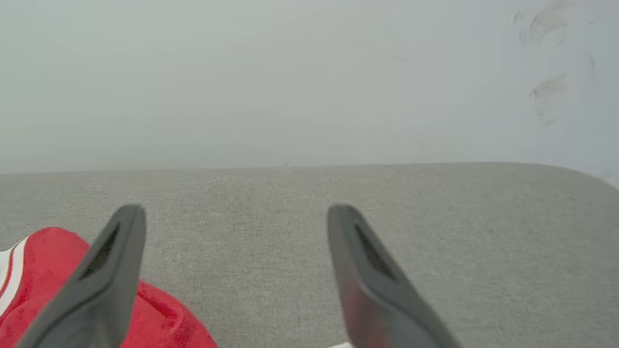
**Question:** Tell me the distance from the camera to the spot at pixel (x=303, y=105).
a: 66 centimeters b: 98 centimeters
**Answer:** a

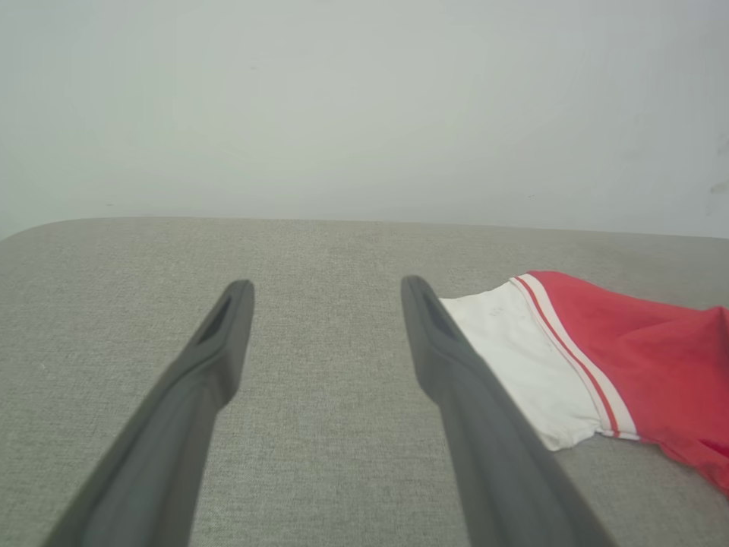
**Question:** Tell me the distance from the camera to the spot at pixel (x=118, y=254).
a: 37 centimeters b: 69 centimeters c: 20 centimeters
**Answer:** a

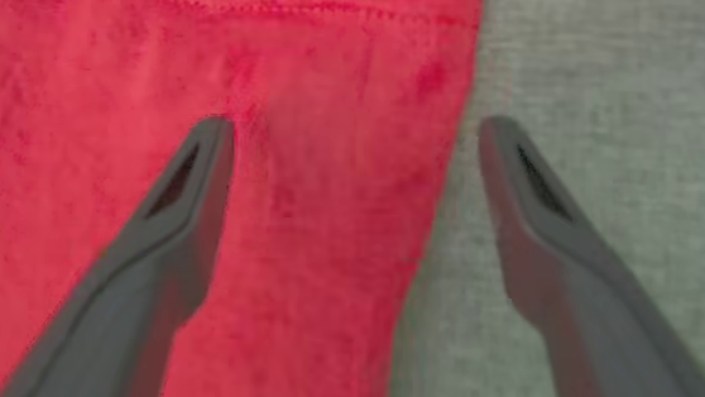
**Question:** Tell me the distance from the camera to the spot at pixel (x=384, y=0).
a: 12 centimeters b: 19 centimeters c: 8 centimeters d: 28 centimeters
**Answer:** a

